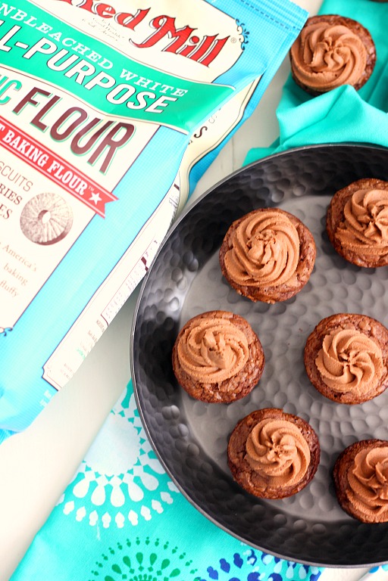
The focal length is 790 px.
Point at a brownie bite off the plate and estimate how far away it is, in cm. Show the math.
Position in the image: (332, 54)
Endpoints: (291, 67), (373, 41)
Size in the image = sqrt((373 - 291)**2 + (67 - 41)**2) = 86 px
True size ~ 4.5 cm
Distance = focal length * true size / size in the image = 790 * 4.5 / 86 = 41.3 cm
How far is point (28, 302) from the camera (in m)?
0.364
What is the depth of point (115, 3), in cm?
40.0
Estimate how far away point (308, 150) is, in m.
0.402
